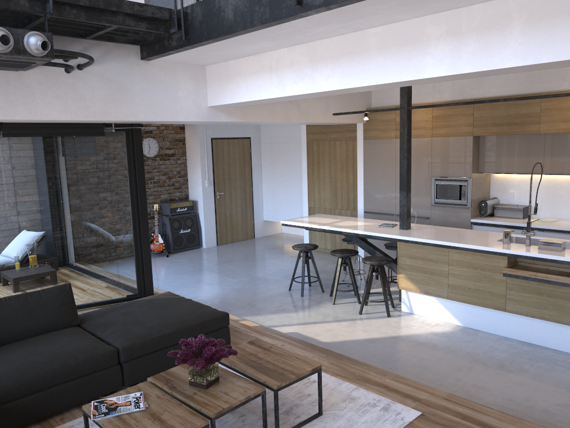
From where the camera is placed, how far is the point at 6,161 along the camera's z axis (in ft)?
16.8

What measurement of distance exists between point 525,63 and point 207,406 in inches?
114

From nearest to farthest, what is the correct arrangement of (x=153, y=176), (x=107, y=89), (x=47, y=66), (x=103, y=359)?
(x=103, y=359), (x=47, y=66), (x=107, y=89), (x=153, y=176)

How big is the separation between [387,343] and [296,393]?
5.29 ft

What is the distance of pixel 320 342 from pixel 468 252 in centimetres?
175

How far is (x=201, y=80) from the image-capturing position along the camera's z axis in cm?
559

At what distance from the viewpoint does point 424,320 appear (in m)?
5.45

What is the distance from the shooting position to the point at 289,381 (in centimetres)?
299

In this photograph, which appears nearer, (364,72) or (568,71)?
(364,72)

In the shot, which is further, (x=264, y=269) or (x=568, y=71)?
(x=264, y=269)

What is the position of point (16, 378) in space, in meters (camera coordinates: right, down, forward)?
(-1.71, 0.99, 3.14)

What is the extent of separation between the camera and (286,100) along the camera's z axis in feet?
17.0

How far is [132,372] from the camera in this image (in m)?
3.66

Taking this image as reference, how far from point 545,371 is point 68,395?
3761 mm

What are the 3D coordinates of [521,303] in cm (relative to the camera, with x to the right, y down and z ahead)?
(224, 78, 468)

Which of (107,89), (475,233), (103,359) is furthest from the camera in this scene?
(475,233)

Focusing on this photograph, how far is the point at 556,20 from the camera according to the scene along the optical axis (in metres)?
3.04

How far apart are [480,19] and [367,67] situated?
97 cm

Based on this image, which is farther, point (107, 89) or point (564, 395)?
point (107, 89)

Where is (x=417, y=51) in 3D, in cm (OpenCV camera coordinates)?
(100, -128, 373)

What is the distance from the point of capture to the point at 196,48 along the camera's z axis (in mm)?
4592

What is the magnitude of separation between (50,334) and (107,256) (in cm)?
193

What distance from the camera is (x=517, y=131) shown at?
6180mm
